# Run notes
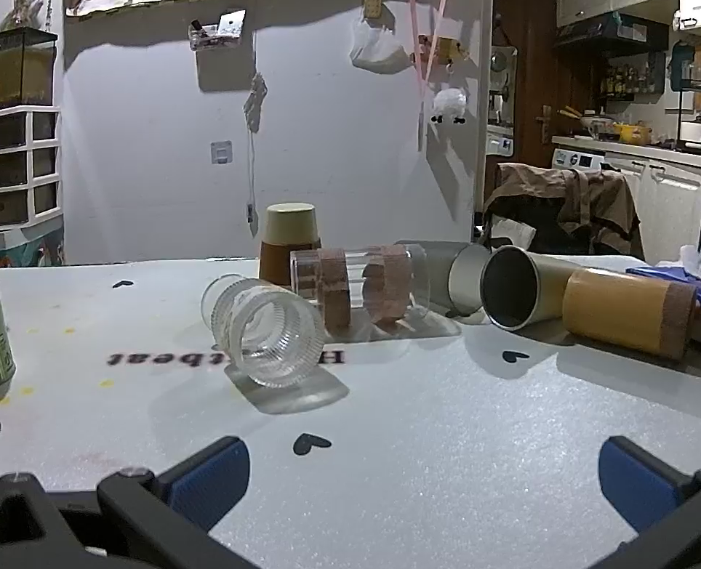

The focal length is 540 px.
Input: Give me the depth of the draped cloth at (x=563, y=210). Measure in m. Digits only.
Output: 1.36
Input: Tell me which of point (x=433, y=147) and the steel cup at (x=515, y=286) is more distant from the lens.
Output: point (x=433, y=147)
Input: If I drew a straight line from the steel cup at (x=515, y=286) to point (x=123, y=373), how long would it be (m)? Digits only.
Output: 0.38
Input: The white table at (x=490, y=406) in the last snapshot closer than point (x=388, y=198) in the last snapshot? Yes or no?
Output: yes
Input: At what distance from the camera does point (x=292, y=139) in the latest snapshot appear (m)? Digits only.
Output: 1.33
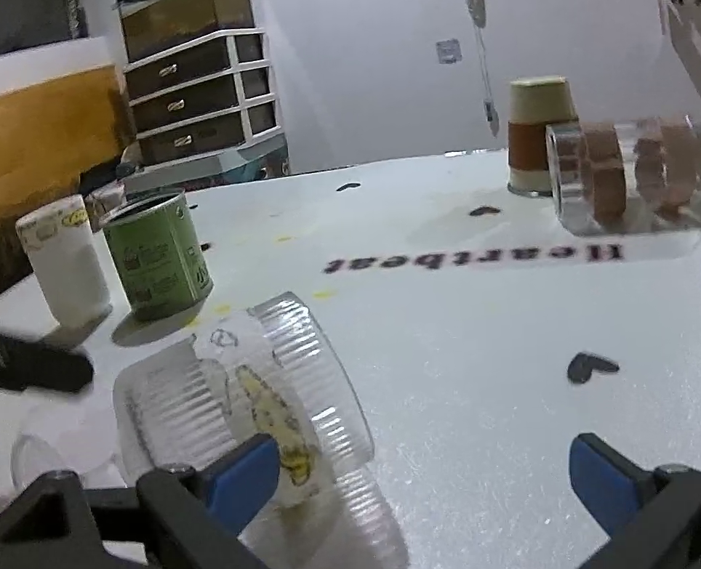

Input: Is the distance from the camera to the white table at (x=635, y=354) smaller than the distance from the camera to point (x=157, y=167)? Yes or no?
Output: yes
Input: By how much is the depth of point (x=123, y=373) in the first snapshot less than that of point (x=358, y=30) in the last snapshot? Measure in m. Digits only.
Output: 0.79
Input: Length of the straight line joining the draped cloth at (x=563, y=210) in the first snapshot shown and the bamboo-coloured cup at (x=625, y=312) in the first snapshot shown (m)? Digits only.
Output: 0.99
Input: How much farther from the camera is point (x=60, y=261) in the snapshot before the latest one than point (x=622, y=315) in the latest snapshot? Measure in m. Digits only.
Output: 1.08
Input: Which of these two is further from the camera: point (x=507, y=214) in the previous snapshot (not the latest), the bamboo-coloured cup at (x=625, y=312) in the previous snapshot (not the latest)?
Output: point (x=507, y=214) in the previous snapshot (not the latest)
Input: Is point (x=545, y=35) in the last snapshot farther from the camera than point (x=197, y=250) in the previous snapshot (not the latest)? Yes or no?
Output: no
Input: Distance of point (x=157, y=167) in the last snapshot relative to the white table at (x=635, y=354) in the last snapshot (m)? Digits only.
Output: 1.26
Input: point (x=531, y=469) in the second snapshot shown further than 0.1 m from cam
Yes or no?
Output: yes
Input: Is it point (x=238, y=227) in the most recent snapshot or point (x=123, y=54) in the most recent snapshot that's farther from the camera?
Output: point (x=123, y=54) in the most recent snapshot
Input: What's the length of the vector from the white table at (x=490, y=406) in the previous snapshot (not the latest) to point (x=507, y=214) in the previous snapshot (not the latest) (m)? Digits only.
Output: 1.08
